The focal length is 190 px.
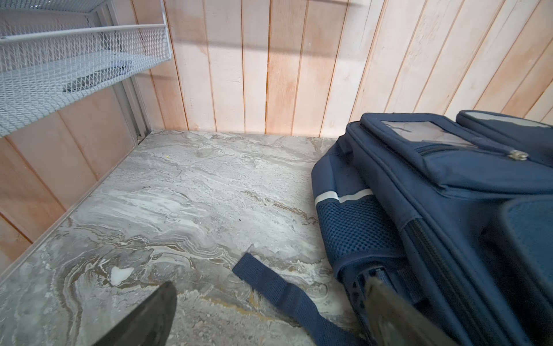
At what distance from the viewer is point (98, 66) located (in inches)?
8.96

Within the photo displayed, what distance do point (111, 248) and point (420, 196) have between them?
30.7 centimetres

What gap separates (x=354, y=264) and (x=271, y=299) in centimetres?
8.3

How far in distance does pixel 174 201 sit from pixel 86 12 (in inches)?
11.30

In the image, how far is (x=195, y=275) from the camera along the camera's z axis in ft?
0.645

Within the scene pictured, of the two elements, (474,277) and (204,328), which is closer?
(474,277)

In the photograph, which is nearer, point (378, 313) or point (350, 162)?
point (378, 313)

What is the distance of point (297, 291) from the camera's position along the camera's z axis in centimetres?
18.5

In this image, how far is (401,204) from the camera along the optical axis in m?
0.156

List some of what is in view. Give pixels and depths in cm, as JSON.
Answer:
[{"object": "navy strap", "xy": [278, 293], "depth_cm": 18.7}]

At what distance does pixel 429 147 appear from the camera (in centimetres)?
18.0

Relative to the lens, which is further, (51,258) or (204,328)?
(51,258)

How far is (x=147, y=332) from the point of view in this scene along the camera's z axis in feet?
0.236

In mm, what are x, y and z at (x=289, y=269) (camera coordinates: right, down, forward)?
(20, 92, 207)

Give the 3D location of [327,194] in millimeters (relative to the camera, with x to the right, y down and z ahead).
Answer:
(65, 18, 223)

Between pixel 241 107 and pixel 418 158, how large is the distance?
35.8cm

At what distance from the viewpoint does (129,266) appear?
200 millimetres

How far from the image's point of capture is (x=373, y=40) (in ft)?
1.227
